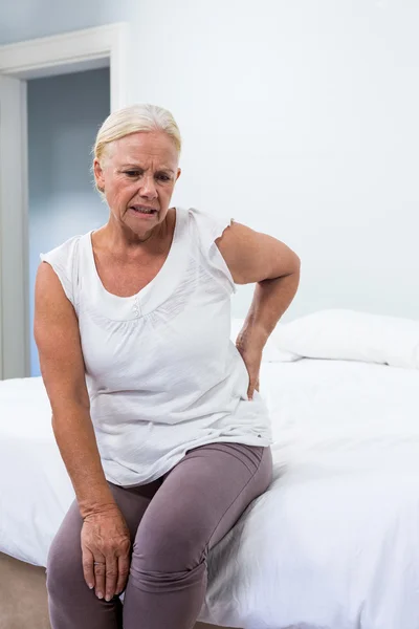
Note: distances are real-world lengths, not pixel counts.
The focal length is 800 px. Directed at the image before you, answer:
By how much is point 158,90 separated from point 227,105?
38cm

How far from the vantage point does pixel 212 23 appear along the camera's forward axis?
11.3 feet

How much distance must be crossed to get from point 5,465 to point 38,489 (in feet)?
0.41

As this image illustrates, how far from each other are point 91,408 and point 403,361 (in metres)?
1.41

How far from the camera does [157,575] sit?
1159 mm

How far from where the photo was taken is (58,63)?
390 cm

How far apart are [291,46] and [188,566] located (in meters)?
2.55

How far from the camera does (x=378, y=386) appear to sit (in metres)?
2.31

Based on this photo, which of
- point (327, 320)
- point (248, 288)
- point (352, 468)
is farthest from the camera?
point (248, 288)

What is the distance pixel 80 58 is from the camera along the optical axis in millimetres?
3818

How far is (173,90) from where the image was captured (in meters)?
3.58

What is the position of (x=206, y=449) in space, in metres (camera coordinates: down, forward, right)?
(0.23, 1.35, 0.00)

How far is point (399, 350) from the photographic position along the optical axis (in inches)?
103

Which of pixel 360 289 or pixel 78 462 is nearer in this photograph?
pixel 78 462

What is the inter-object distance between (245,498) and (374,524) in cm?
22

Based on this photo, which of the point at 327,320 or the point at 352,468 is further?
the point at 327,320

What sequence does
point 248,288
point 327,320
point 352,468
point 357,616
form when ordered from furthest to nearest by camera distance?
1. point 248,288
2. point 327,320
3. point 352,468
4. point 357,616

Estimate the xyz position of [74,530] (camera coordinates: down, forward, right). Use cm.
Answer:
(35, 130, -22)

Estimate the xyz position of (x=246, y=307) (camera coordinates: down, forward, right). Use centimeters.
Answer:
(-3, 344, 16)

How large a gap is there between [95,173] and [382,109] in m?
1.87

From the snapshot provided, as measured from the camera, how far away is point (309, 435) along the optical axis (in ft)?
5.69

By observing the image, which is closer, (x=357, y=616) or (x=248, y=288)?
(x=357, y=616)

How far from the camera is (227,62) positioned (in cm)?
341
